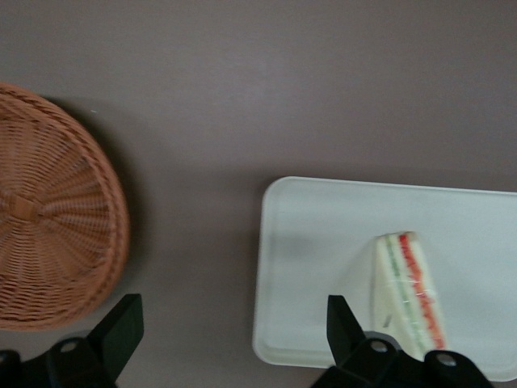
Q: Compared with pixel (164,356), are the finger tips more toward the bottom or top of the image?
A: Top.
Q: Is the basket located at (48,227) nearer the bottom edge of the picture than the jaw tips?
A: No.
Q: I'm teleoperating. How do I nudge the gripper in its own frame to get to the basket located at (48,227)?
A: Left: 25.5cm, down: 2.3cm, forward: 23.1cm.
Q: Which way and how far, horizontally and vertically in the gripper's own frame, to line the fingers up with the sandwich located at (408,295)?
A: Right: 17.6cm, down: 8.4cm.
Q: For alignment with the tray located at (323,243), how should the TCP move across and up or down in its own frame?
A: Right: 9.4cm, down: 4.6cm.
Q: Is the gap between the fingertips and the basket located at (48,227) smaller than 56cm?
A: Yes.
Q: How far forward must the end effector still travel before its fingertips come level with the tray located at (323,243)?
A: Approx. 23.5cm.
